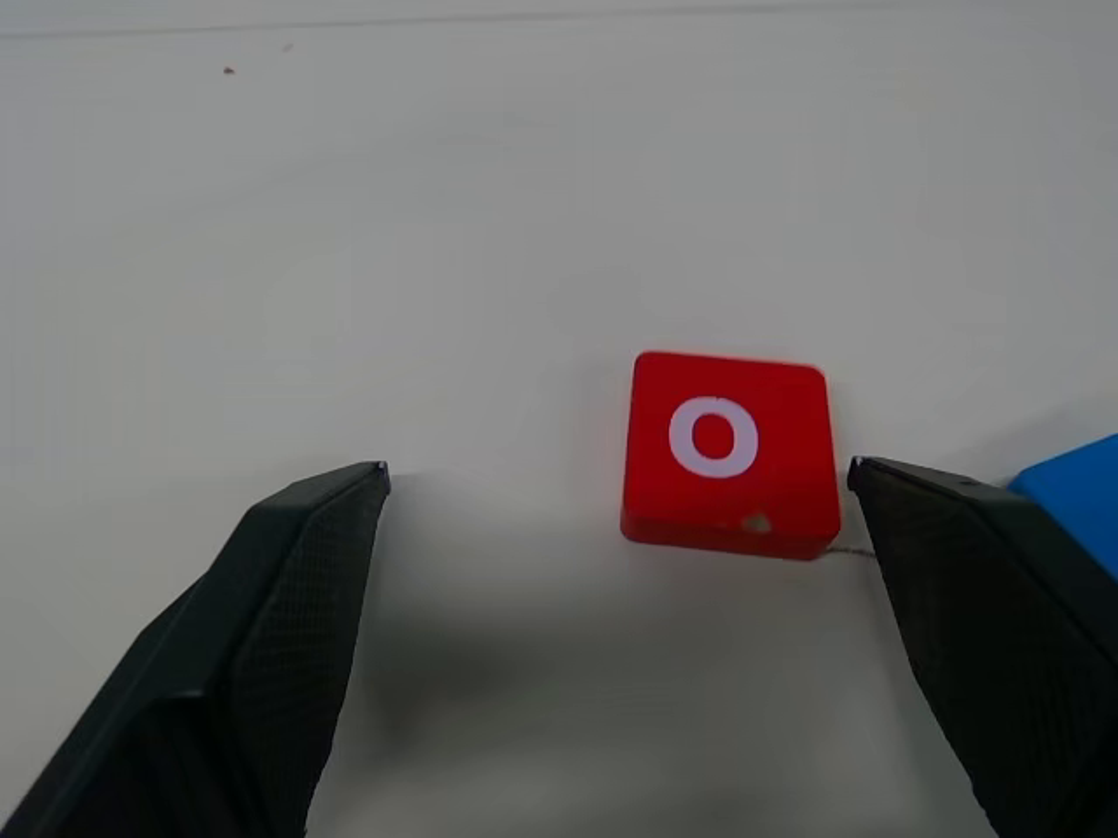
The image puts the red letter block at 731,453 at a depth of 104 mm.
The real-world width of the red letter block at 731,453 is close to 31 mm.
Taking depth into account, the red letter block at 731,453 and the blue block at 1069,493 are 49 mm apart.
